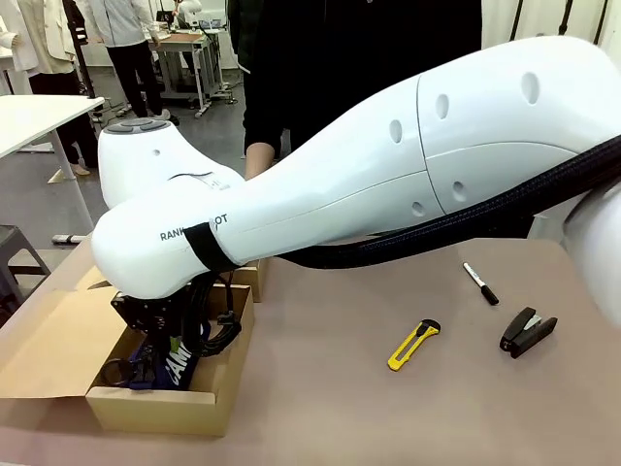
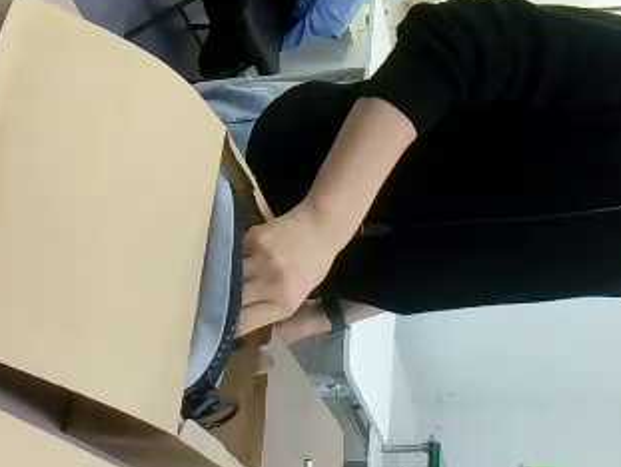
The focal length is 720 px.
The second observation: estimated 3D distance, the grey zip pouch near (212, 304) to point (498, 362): 167 inches.
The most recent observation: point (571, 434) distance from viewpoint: 165 inches.
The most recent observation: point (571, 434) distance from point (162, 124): 169 inches.
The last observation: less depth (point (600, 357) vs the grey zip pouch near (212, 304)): The grey zip pouch near (212, 304).
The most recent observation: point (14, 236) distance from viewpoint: 15 inches.
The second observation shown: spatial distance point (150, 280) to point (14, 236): 4 inches.
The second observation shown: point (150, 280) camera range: 17 inches.
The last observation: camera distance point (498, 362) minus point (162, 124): 157 inches.
